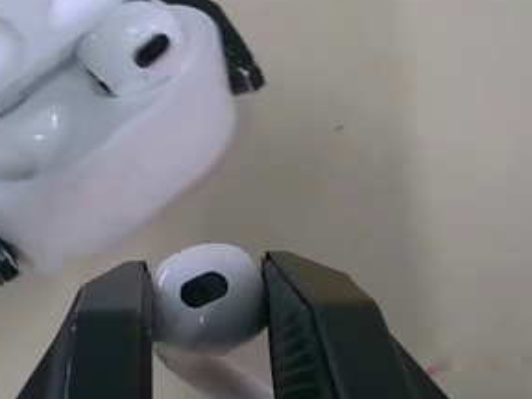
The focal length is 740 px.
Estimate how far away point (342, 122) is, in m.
0.243
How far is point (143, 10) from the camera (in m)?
0.126
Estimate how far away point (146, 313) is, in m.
0.080
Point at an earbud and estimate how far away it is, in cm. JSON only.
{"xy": [133, 48], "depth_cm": 12.4}
